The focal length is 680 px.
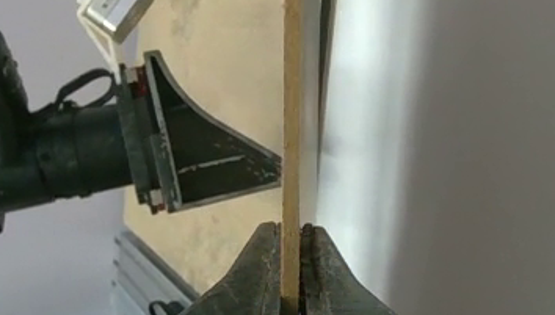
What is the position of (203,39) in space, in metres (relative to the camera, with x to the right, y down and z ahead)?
(-0.075, -0.119, 0.683)

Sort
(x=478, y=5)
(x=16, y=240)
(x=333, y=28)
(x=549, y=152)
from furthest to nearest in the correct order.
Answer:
(x=16, y=240), (x=333, y=28), (x=478, y=5), (x=549, y=152)

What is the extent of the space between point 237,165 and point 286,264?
13.37 inches

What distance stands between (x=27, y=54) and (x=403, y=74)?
54.2 centimetres

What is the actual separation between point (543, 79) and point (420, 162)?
0.099 metres

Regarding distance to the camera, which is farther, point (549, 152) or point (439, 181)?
point (439, 181)

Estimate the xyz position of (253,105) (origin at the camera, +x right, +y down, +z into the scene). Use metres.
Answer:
(-0.021, -0.045, 0.590)

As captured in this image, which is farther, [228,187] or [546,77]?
[228,187]

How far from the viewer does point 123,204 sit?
2.986 feet

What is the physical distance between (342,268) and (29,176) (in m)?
0.361

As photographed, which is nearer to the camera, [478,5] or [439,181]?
[478,5]

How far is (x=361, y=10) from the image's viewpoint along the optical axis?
0.456m

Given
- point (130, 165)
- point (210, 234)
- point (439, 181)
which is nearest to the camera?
point (439, 181)

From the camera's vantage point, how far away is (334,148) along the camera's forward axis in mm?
484

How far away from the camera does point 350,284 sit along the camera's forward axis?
105 mm

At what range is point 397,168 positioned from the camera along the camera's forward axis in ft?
1.405

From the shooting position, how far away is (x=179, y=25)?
73.9cm

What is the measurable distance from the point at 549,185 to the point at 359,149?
0.501ft

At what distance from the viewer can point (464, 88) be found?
377 mm

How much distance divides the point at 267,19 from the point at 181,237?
0.901ft

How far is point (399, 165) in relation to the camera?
426 mm

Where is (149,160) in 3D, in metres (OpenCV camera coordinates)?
(-0.080, 0.002, 0.433)

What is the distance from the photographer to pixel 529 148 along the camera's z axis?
0.341 meters
